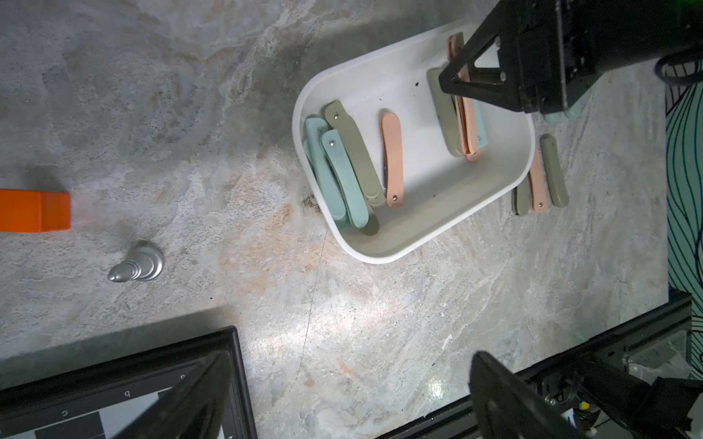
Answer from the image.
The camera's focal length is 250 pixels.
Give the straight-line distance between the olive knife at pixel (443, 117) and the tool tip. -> about 284 millimeters
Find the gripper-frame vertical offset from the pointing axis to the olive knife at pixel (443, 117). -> up by 61 millimeters
